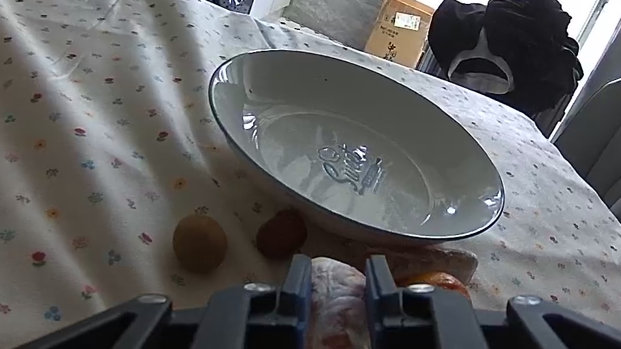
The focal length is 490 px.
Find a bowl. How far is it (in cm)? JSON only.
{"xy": [366, 155], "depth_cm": 34.7}
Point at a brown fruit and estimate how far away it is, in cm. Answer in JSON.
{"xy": [200, 241], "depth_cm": 20.8}
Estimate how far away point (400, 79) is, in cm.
53.3
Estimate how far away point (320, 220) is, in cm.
23.7
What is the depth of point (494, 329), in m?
0.089
